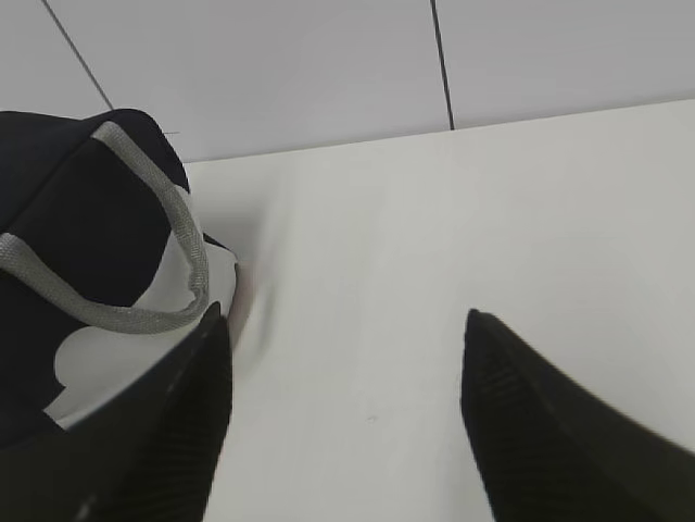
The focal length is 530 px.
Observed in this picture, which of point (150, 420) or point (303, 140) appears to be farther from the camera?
point (303, 140)

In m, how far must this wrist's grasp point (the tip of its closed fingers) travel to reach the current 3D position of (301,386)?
0.299

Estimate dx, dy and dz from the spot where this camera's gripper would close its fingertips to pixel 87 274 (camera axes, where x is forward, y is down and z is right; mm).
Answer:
(195, -6, -153)

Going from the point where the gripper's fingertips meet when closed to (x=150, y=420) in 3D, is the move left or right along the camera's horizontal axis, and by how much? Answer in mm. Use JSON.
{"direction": "left", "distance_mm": 28}

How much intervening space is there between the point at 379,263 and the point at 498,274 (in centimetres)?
10.4

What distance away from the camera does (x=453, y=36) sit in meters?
0.517

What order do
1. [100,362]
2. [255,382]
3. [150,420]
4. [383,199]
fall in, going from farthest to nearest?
[383,199] > [255,382] > [100,362] > [150,420]

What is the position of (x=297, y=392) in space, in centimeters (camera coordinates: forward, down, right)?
(40.4, 11.4, -4.0)

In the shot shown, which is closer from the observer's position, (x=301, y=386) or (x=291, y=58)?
(x=301, y=386)

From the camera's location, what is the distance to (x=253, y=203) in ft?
1.946

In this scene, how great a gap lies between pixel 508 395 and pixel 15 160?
345mm

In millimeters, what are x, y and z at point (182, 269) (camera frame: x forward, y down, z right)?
(383, 20, -120)

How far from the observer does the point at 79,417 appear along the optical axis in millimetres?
337

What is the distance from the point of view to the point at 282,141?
2.145 feet

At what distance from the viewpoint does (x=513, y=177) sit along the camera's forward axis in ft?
1.645

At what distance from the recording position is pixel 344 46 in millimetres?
547

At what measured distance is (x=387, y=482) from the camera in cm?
33.7

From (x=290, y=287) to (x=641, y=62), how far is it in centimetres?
38.7

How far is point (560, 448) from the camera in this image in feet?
0.236

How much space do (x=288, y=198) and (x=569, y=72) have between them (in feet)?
1.015

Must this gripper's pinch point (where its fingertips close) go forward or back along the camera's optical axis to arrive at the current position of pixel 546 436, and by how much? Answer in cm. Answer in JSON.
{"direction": "back", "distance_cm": 4.4}

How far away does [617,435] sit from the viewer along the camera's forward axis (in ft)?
0.242

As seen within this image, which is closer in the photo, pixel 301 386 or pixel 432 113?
pixel 301 386

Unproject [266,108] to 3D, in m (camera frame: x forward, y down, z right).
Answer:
(0.623, -0.155, -0.097)

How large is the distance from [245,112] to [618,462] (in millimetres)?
616

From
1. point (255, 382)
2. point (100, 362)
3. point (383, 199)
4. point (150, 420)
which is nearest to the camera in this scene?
point (150, 420)

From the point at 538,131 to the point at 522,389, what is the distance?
1.634 ft
